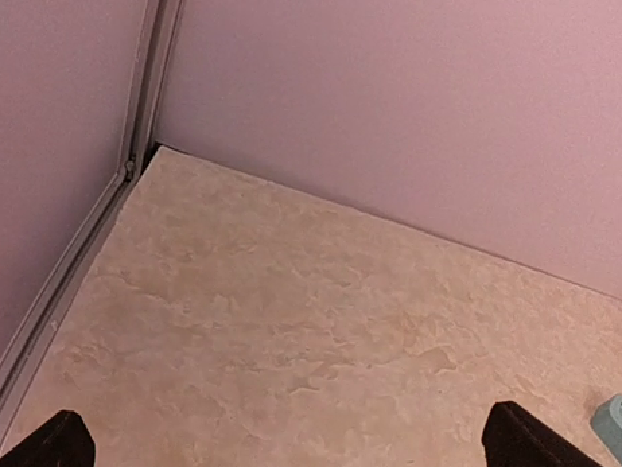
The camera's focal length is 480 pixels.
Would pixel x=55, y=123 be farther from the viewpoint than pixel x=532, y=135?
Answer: nope
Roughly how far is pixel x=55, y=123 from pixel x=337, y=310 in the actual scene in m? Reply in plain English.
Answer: I get 0.291 meters.
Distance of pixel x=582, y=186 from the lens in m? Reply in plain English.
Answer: I'd say 0.536 meters.
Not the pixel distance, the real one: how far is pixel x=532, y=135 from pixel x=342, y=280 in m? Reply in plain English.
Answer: Roughly 0.273 meters in a straight line.
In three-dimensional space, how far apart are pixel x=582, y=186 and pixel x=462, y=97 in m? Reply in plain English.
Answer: That's roughly 0.209 meters.
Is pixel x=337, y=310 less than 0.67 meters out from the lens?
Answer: yep
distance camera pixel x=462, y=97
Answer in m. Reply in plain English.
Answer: Looks like 0.479 meters.
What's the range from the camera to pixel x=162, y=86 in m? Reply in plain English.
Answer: The camera is 0.490 meters from pixel x=162, y=86.
